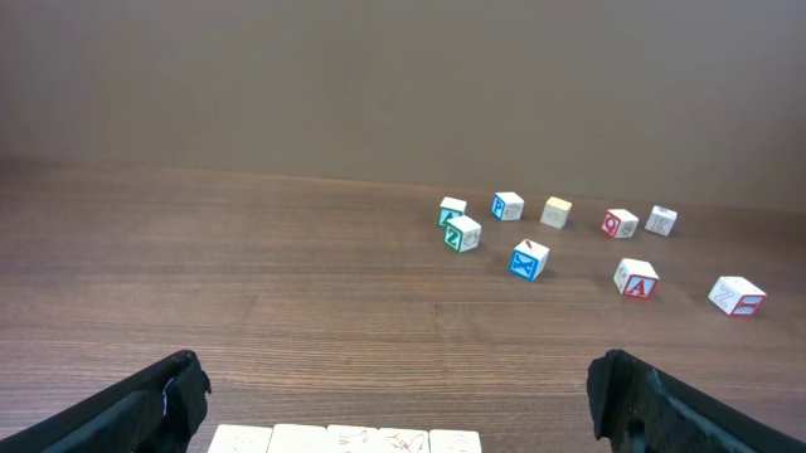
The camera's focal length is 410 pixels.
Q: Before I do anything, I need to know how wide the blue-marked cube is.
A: 35 mm
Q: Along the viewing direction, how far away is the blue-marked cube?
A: 432 mm
